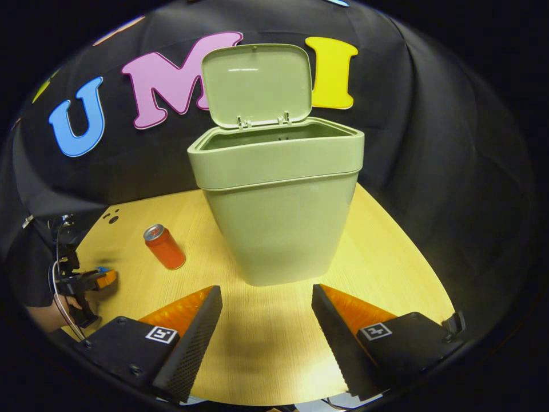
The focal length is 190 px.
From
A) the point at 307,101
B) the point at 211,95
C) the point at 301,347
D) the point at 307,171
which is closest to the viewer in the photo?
the point at 307,171

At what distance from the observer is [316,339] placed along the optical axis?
0.734 ft

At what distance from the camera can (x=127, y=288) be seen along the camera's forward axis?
0.302 metres

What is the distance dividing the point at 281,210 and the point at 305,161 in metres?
0.070

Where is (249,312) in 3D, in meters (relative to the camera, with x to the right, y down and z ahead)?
(-0.043, 0.220, 0.279)

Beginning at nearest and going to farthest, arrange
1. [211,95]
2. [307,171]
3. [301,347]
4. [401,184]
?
[307,171]
[301,347]
[211,95]
[401,184]

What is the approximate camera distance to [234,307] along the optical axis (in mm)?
289

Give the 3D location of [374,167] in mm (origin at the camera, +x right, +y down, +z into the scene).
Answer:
(401, -177, 643)

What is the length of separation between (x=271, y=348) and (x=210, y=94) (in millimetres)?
511

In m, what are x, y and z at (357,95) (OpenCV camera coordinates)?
(0.269, -0.397, 0.433)

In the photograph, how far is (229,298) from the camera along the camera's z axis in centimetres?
30.5

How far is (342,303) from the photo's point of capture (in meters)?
0.105

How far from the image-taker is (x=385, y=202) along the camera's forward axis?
72.0cm

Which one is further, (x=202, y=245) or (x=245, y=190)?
(x=202, y=245)

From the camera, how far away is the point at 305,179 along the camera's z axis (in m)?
0.189

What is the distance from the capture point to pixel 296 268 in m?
0.298

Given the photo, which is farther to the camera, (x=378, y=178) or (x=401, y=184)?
(x=378, y=178)

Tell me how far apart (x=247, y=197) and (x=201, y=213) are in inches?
16.33

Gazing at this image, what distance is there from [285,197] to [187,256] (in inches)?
13.49

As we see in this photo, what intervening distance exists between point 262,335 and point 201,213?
0.441m

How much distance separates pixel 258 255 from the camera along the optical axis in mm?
261

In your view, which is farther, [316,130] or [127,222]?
[127,222]

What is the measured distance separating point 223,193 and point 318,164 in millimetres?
104
